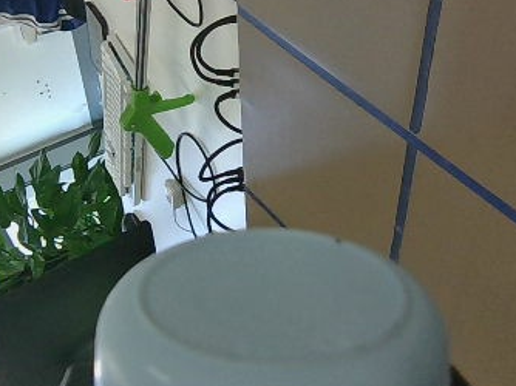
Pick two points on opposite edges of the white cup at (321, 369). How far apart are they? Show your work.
Physical size ~ 5.6 cm
Endpoints: (96, 369), (448, 369)
Apparent size = 448 - 96 = 352 px
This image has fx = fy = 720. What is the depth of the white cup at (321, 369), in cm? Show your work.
Distance from the camera = focal length * physical size / apparent size = 720 * 5.6 / 352 = 11.5 cm
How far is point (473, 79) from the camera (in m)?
0.457
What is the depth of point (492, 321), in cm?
53.9
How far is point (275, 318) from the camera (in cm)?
11.4
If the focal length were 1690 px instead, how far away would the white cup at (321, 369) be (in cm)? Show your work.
Distance from the camera = focal length * physical size / apparent size = 1690 * 5.6 / 352 = 26.9 cm
